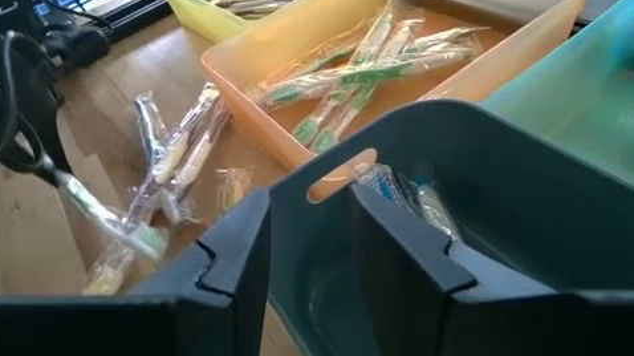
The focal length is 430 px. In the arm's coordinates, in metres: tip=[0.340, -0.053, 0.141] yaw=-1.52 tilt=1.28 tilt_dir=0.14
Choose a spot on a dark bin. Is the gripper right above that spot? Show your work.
Dark bin: at (532, 219)
Where the gripper would land: below the picture
Offset right in the picture ≈ 0.087 m
Offset up in the picture ≈ 0.067 m
Picture right, in the arm's axes = (cos(yaw), sin(yaw)) = (cos(-1.52), sin(-1.52)) = (0.051, -0.999)
Picture up, in the arm's axes = (-sin(yaw), cos(yaw)) = (0.999, 0.051)
Move = offset right * picture right + offset up * picture up = 0.087 * (0.051, -0.999) + 0.067 * (0.999, 0.051) = (0.071, -0.083) m
Goal = tip + move = (0.340, -0.053) + (0.071, -0.083) = (0.411, -0.136) m
Length of the move = sqrt(0.071^2 + (-0.083)^2) = 0.109 m
Lined up (within 0.02 m)? 0.109 >= 0.02, so no
